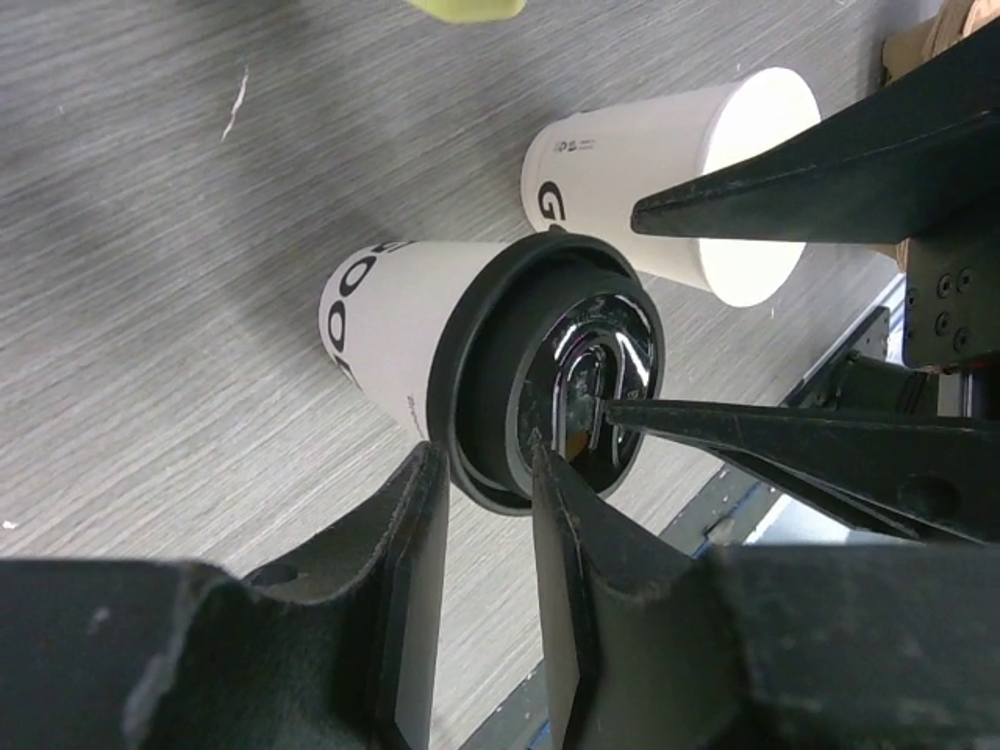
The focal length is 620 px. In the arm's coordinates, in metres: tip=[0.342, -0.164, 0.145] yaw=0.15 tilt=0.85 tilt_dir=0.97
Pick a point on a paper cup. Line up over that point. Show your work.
Paper cup: pixel (491, 347)
Going straight down, the gripper lands at: (420, 418)
Error right in the picture: about 0.011 m
Error up in the picture: about 0.023 m
Picture right, in the arm's axes = (cos(yaw), sin(yaw)) = (cos(0.15), sin(0.15)) = (0.989, 0.149)
Picture up, in the arm's axes = (-sin(yaw), cos(yaw)) = (-0.149, 0.989)
Move = error right * picture right + error up * picture up = 0.011 * (0.989, 0.149) + 0.023 * (-0.149, 0.989) = (0.007, 0.024) m
Goal = tip + move = (0.342, -0.164) + (0.007, 0.024) = (0.349, -0.140) m
Length of the move = sqrt(0.007^2 + 0.024^2) = 0.025 m
Lined up already (within 0.02 m)? 0.025 >= 0.02, so no
